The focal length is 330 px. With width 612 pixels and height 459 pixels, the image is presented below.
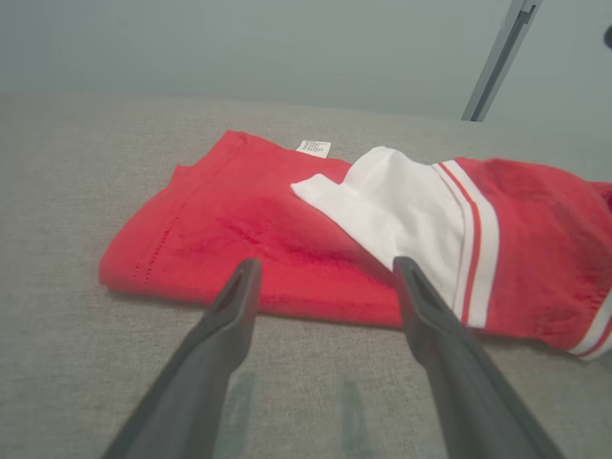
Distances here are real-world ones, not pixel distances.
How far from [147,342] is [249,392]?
5.1 centimetres

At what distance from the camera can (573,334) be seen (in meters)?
0.157

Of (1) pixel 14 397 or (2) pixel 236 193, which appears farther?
(2) pixel 236 193

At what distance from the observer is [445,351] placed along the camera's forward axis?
0.069 m

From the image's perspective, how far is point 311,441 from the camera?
5.25 inches

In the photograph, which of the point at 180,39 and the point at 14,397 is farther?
the point at 180,39

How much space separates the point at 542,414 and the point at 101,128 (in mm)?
355

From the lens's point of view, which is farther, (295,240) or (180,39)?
(180,39)

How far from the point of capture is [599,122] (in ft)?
2.466

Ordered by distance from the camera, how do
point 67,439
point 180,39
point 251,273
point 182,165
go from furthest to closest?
point 180,39
point 182,165
point 67,439
point 251,273

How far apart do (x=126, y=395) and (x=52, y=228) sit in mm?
111

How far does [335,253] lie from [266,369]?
0.068m

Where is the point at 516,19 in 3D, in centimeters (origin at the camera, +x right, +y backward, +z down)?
(40.0, -58.3, -40.0)

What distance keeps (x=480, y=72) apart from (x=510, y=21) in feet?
0.329

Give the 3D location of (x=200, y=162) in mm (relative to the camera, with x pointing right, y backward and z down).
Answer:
(-72, -232, -46)

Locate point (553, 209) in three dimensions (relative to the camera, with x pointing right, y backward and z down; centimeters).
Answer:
(13.4, -17.1, -1.0)

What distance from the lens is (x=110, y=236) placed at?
0.631 feet

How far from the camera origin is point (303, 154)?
26.3cm

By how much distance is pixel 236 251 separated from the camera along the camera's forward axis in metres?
0.177

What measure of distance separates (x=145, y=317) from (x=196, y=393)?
0.110 m

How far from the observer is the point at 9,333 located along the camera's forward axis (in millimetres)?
148

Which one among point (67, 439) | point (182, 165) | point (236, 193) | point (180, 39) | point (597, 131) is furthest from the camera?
point (597, 131)

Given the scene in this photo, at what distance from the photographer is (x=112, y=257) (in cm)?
15.6
